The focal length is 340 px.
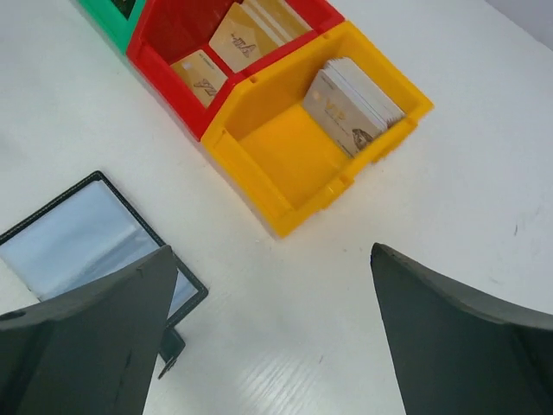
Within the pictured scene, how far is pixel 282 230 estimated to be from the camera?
0.295 m

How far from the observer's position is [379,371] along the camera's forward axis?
11.81 inches

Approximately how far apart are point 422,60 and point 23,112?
0.455 meters

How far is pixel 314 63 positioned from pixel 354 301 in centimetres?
23.0

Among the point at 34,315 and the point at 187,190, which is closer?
the point at 34,315

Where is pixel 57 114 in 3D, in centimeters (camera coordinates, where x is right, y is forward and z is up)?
(-21.7, 33.0, 9.6)

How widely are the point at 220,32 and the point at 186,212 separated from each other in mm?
207

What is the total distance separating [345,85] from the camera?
1.073 feet

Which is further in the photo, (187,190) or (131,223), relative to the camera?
(187,190)

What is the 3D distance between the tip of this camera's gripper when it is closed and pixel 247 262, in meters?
0.168

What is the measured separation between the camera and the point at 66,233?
0.282 meters

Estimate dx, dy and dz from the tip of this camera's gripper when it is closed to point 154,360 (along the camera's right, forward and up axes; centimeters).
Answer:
(-4.3, -2.9, -3.6)

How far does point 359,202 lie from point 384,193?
0.032m

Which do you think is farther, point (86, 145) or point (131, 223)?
point (86, 145)

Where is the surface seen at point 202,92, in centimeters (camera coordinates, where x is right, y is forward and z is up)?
(-8.0, 36.0, 12.8)

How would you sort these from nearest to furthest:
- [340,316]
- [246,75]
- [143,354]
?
[143,354] → [246,75] → [340,316]

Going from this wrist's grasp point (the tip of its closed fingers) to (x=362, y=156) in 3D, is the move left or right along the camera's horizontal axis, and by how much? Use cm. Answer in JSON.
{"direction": "right", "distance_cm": 7.2}

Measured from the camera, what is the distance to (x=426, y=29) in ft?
1.466

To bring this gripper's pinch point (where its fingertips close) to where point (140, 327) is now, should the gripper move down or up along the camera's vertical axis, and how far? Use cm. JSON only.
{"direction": "down", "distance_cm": 2.0}

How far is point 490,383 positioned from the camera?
0.067m

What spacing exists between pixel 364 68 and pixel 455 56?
0.638 ft

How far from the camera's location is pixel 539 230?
37.5 centimetres

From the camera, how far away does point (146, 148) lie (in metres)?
0.333

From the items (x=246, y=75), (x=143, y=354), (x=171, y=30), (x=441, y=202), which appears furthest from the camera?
(x=441, y=202)

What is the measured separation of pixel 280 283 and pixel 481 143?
29.8cm

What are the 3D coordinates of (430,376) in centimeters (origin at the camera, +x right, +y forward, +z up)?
(4.3, 9.4, -4.6)

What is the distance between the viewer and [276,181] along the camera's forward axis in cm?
33.9
